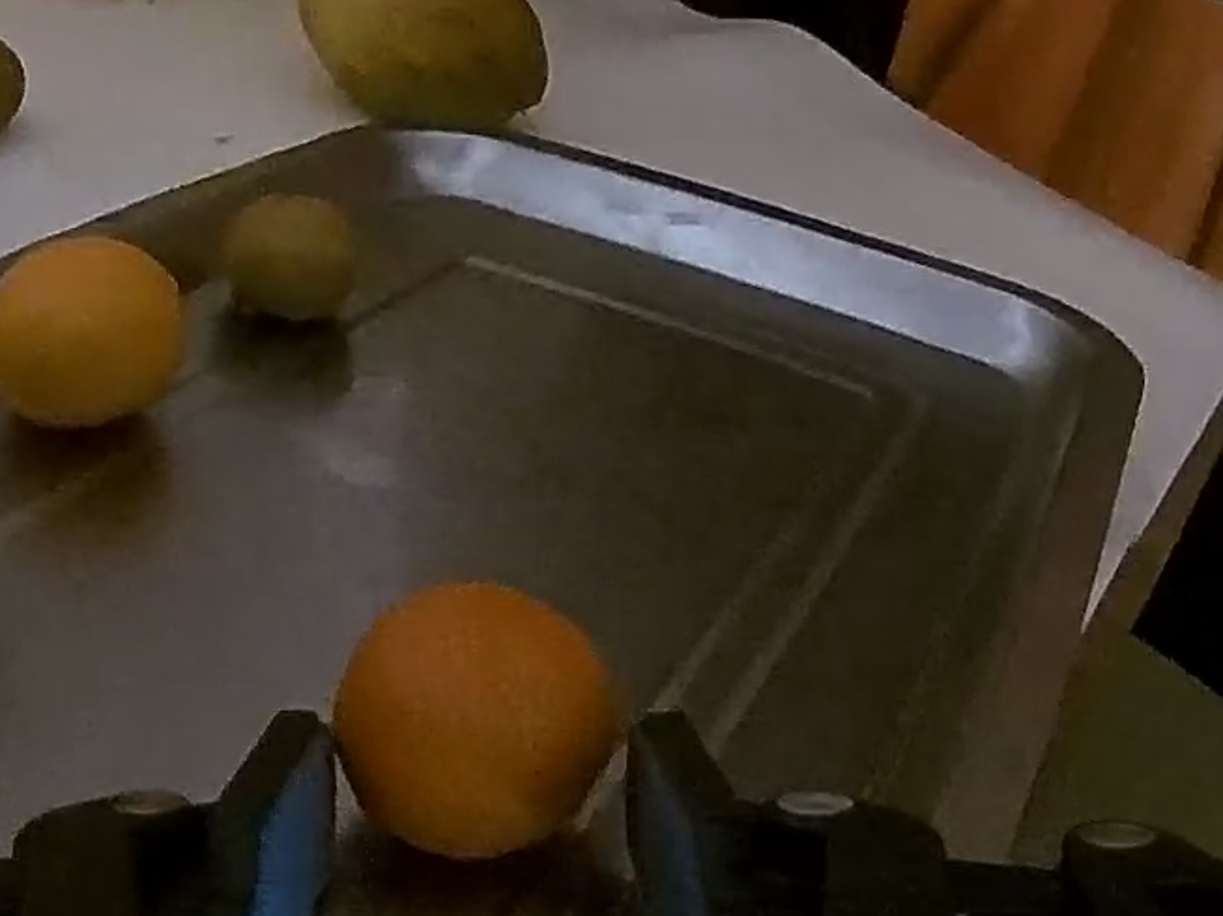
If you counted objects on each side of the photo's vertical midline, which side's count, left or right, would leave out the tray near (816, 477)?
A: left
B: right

A

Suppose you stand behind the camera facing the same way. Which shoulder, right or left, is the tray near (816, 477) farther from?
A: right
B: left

B

